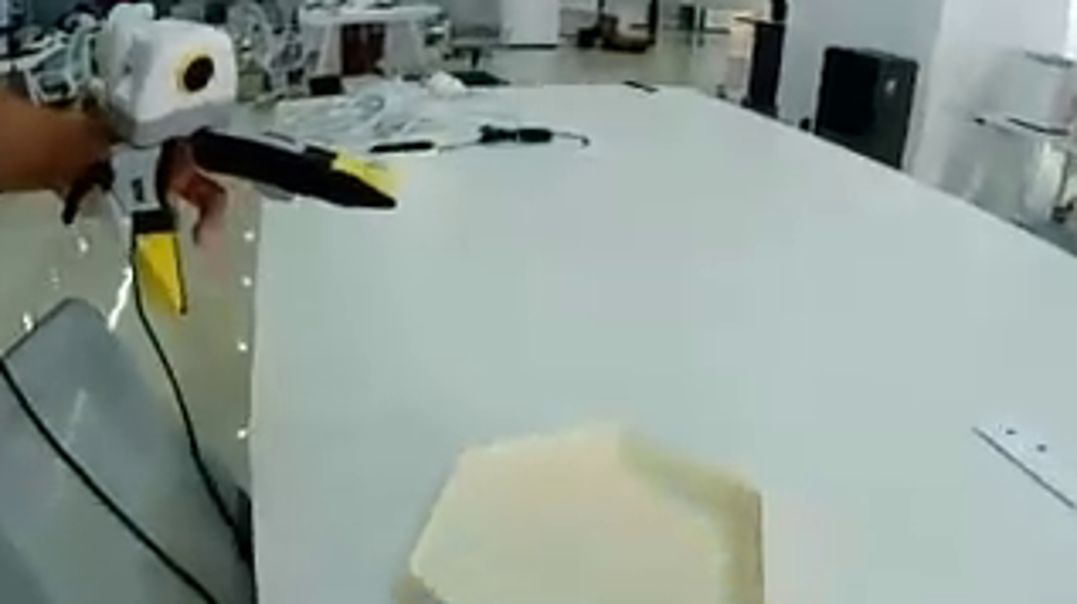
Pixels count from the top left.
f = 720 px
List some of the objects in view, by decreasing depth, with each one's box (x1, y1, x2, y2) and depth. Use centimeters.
- black speaker: [744, 20, 788, 115]; 364.7 cm
- black speaker: [815, 48, 917, 166]; 277.7 cm

